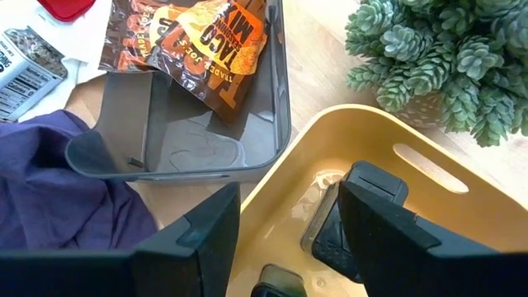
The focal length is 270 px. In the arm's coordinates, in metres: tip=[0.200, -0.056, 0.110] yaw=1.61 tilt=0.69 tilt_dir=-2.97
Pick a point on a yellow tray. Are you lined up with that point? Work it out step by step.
Yellow tray: pixel (428, 143)
Where the gripper would land if lowered straight down: (292, 216)
Offset right in the picture ≈ 0.079 m
Offset up in the picture ≈ 0.034 m
Picture right, in the arm's axes = (cos(yaw), sin(yaw)) = (cos(1.61), sin(1.61)) = (-0.039, 0.999)
Picture up, in the arm's axes = (-sin(yaw), cos(yaw)) = (-0.999, -0.039)
Move = offset right · picture right + offset up · picture up = 0.079 · (-0.039, 0.999) + 0.034 · (-0.999, -0.039) = (-0.037, 0.078) m
Goal = tip + move = (0.200, -0.056) + (-0.037, 0.078) = (0.163, 0.022) m
Length of the move = √((-0.037)² + 0.078²) = 0.086 m
Lined up (within 0.02 m)? 0.086 ≥ 0.02, so no
